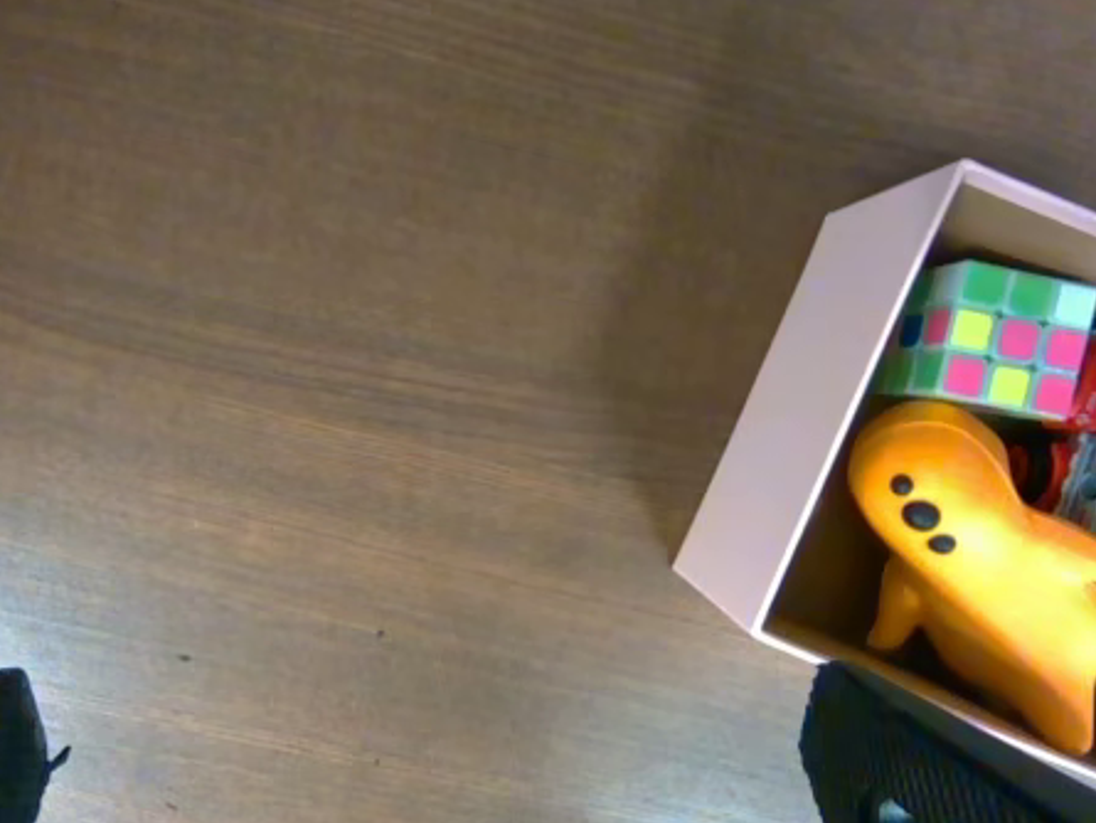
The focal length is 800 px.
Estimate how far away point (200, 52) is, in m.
0.39
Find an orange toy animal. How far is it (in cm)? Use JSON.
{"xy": [998, 570], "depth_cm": 32.2}
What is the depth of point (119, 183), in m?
0.39
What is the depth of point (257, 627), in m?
0.40
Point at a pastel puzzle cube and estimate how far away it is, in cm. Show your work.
Pixel: (986, 351)
Edges: (974, 406), (1002, 266)
Apparent size = √((1002 - 974)² + (406 - 266)²) = 143 px
Actual size ≈ 5.8 cm
Depth = focal length · actual size / apparent size = 800 · 5.8 / 143 = 32.4 cm
